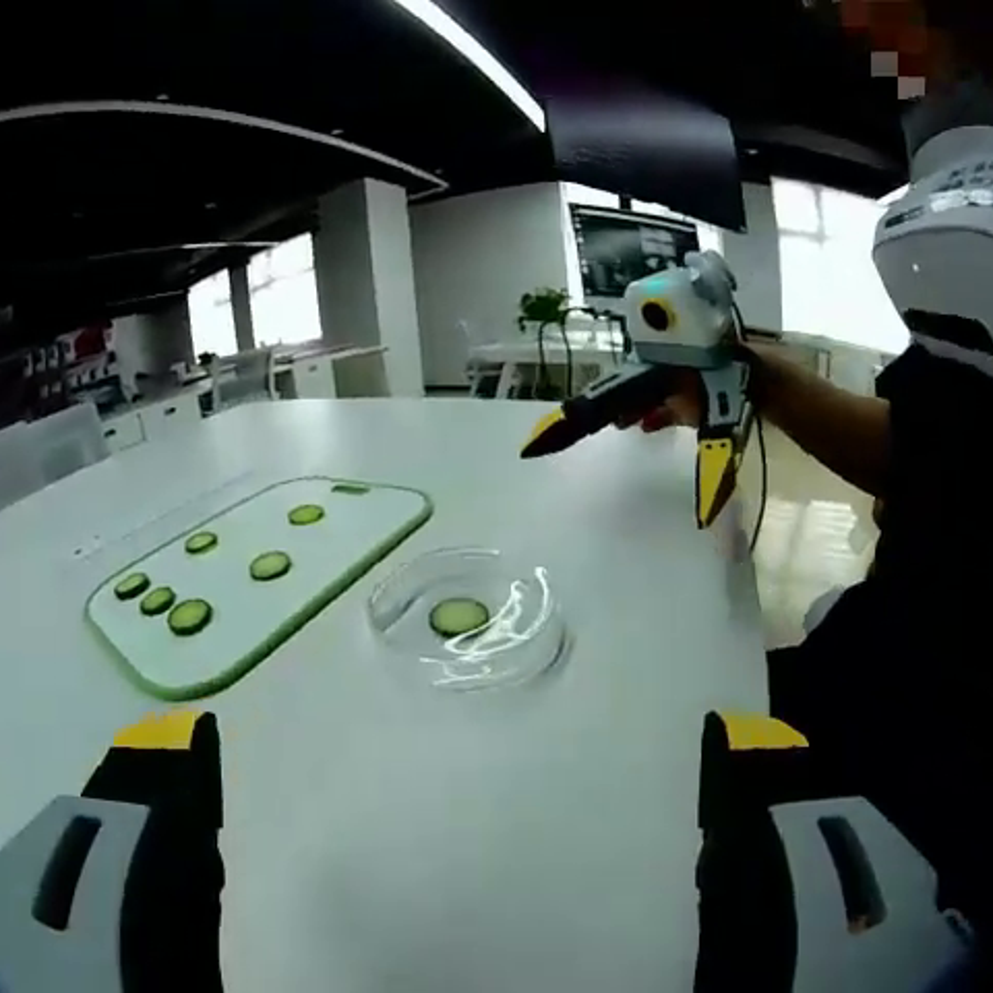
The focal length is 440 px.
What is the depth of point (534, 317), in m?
2.687
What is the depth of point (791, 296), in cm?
306.6
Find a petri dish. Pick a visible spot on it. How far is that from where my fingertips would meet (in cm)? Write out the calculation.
Where the fingertips would meet: at (450, 672), depth ≈ 12.4 cm
Petri dish: at (516, 646), depth ≈ 22.2 cm
Forward = object depth - fingertip depth = 22.2 - 12.4 = 9.8 cm
Right of the fingertips ≈ 3.3 cm
Down from the fingertips ≈ 2.5 cm
Distance = √(forward² + right² + down²) = √(9.8² + 3.3² + 2.5²) = 10.6 cm
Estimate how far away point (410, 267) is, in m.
4.333
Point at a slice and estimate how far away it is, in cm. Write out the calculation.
Location: (460, 615)
Opposite edges: (429, 617), (489, 617)
Apparent size = 489 - 429 = 60 px
Real size ≈ 3.3 cm
Distance = focal length · real size / apparent size = 440 · 3.3 / 60 = 24.2 cm
